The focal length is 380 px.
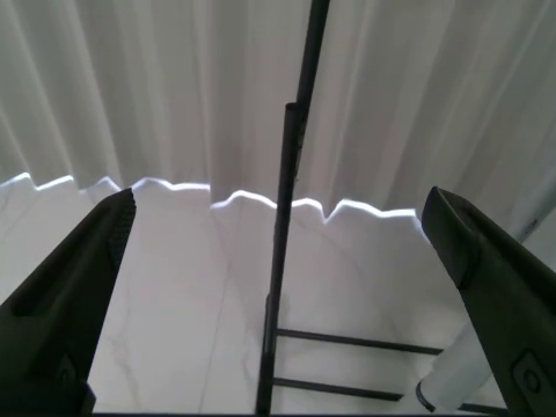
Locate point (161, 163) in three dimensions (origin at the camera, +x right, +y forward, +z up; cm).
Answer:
(-45.0, 140.7, 17.2)

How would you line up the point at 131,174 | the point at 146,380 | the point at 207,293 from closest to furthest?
the point at 146,380 < the point at 207,293 < the point at 131,174

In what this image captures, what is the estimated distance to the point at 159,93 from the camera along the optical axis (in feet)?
3.936

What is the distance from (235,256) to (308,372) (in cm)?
44.9

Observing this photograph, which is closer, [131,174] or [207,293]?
[207,293]

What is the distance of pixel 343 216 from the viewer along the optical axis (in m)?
1.488

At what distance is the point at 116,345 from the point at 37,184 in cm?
84.1

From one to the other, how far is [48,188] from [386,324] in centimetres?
136.9

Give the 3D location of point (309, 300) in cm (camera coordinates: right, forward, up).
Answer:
(9.7, 117.9, -28.9)

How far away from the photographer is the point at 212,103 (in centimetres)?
118.5

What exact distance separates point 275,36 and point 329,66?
0.180 meters

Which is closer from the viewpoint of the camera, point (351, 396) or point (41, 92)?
point (351, 396)

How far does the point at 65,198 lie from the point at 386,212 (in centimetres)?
126.4

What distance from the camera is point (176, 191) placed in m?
1.500

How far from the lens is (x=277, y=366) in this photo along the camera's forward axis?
101.6 cm

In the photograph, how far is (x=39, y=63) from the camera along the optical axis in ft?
3.639

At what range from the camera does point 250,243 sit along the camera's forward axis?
1.331 m

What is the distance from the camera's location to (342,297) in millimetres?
1203

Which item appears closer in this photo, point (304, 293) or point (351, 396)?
point (351, 396)

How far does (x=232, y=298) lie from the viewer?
3.793 ft

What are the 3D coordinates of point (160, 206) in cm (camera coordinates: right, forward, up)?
(-46.2, 143.0, 0.7)

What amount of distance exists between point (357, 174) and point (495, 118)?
44.4cm

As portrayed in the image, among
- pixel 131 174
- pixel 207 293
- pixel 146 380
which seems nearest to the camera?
pixel 146 380
